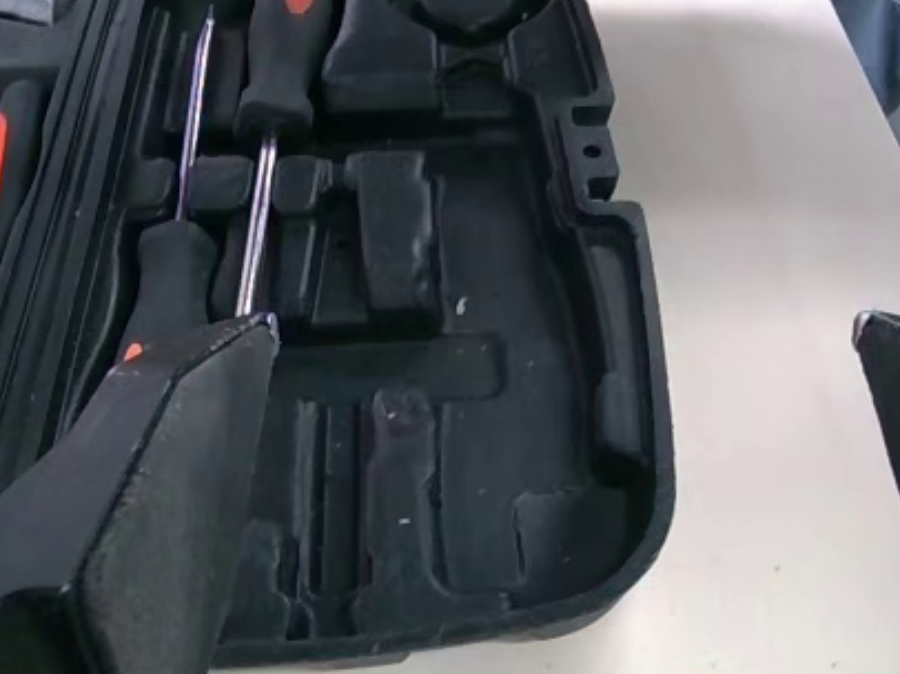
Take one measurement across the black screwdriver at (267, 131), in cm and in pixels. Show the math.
Actual size ≈ 1.8 cm
Edges: (236, 125), (297, 137)
Size in pixels = √((297 - 236)² + (137 - 125)²) = 62 px
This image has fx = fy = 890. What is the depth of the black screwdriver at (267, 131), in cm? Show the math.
Depth = focal length × actual size / size in pixels = 890 × 1.8 / 62 = 25.8 cm
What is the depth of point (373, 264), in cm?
21.9
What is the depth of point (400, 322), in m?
0.22
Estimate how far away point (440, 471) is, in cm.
19.6
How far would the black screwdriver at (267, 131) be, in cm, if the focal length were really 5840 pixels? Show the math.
Depth = focal length × actual size / size in pixels = 5840 × 1.8 / 62 = 169.5 cm
